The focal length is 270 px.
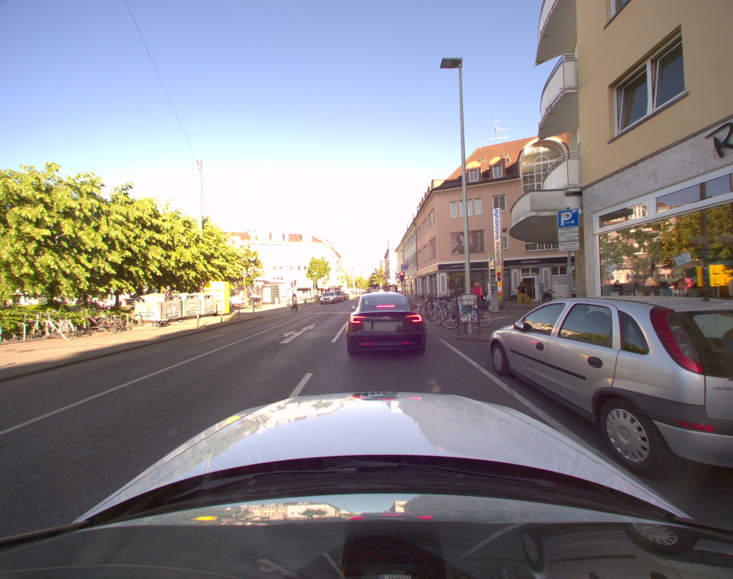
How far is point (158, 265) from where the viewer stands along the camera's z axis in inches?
581

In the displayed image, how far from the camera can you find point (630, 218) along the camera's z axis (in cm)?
822

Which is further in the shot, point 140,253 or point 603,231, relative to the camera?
point 140,253

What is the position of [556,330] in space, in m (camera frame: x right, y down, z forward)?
(2.21, 0.51, 3.28)

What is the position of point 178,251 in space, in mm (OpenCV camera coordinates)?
(-11411, -2146, 16238)

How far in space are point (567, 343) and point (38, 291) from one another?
1602cm

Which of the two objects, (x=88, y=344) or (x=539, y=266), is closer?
(x=88, y=344)

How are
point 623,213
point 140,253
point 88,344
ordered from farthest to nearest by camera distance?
point 140,253, point 88,344, point 623,213

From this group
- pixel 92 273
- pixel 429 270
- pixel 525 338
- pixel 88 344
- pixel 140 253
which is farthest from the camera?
pixel 429 270

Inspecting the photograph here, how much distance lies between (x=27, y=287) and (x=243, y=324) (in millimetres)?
7768

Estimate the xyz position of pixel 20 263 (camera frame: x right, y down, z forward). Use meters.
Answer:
(-12.27, -0.83, 9.58)

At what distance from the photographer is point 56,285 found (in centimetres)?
1081

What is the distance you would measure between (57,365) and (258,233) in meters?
78.5

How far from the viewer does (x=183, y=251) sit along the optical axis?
16.3 metres

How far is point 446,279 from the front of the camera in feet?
88.7

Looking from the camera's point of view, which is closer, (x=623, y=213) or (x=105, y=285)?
(x=623, y=213)

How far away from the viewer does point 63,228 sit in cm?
1068

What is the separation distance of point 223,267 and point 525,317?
21.4 m

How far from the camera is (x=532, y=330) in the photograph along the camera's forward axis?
3774mm

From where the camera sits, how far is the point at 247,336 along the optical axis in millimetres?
10028

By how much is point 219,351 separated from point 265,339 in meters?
1.74

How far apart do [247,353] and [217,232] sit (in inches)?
688

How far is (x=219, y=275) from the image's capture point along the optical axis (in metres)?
20.6
